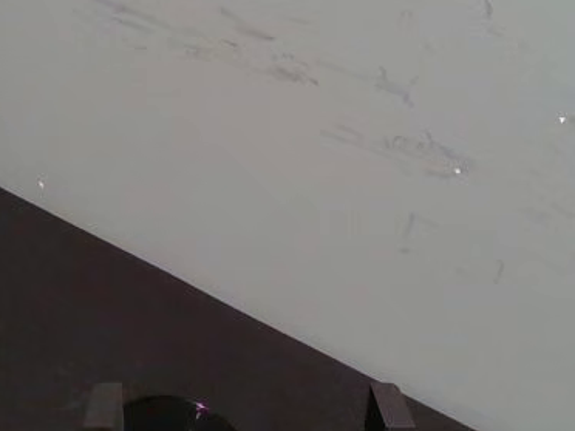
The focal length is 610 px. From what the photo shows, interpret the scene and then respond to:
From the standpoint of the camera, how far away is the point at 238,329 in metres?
0.41

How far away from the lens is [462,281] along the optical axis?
413mm

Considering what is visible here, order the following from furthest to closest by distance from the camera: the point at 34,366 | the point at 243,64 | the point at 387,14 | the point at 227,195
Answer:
1. the point at 227,195
2. the point at 243,64
3. the point at 387,14
4. the point at 34,366

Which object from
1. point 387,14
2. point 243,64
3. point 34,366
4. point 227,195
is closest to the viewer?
point 34,366

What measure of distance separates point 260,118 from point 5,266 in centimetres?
19.0

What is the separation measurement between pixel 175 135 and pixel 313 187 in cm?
10.1

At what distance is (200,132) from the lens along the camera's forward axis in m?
0.41

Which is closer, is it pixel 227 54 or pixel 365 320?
pixel 227 54

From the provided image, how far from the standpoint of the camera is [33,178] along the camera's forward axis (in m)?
0.45

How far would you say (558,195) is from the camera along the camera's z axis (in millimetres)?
384

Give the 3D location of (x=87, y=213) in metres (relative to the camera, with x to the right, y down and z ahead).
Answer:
(-0.153, -0.001, 0.452)

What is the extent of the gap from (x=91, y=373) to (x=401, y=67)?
25.3 cm

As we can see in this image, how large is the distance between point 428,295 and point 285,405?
0.409 ft

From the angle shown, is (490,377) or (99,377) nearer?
(99,377)

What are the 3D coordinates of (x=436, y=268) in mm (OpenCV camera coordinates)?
(97, 35, 413)

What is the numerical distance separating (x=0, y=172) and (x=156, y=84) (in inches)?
6.08

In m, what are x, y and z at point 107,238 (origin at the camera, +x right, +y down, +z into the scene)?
(-0.138, 0.018, 0.456)

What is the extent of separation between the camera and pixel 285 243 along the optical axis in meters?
0.43

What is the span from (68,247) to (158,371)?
124mm

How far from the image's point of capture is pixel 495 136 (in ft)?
1.24

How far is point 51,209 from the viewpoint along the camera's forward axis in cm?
45.7

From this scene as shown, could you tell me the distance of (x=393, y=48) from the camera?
14.66 inches
